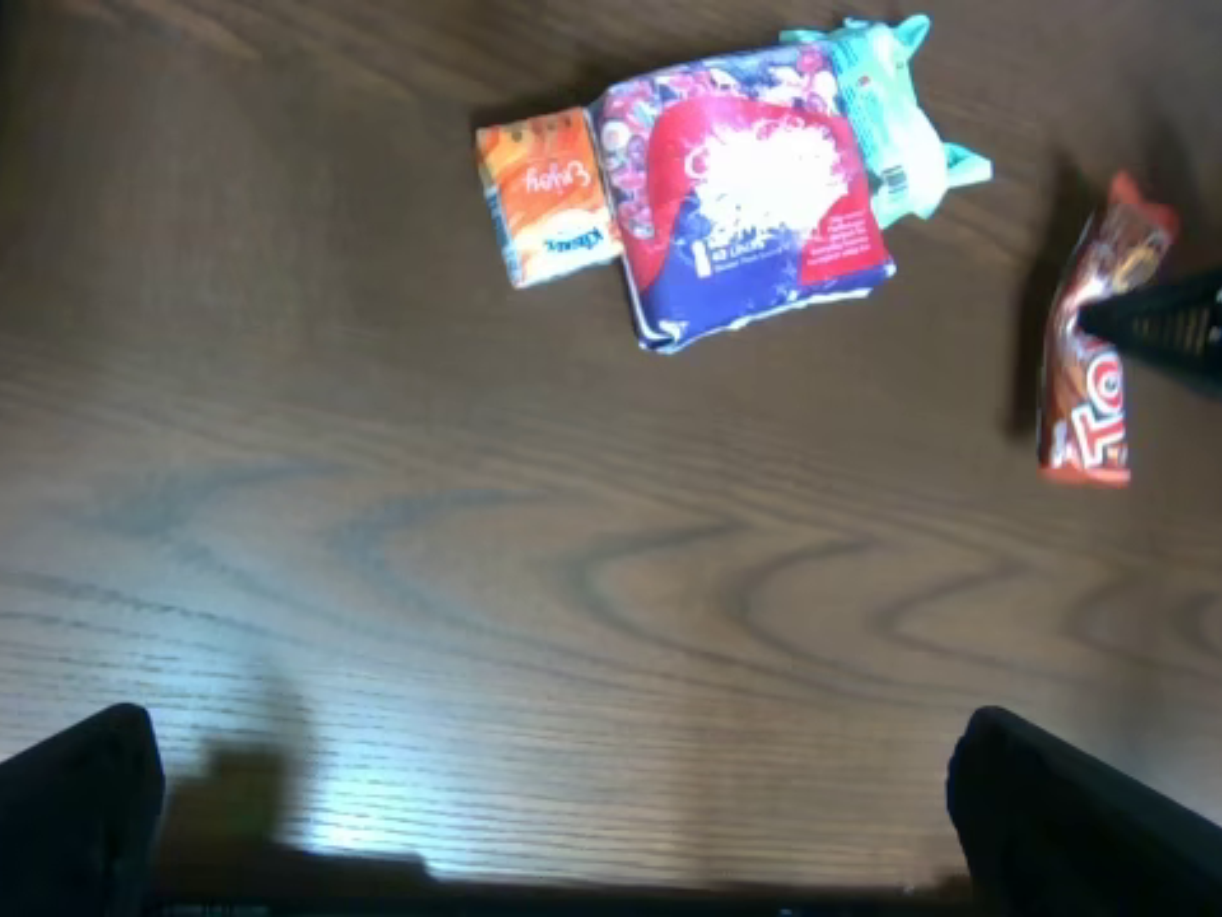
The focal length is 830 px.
Prompt: If this image were projected onto a thin screen and watched from behind the screen, would the orange packet located at x=538, y=156 appear to the left or right of the red wrapper?
Response: Right

Prompt: To slide the red wrapper away from the centre of the photo, which side of it should I push, right or left?
Response: Left

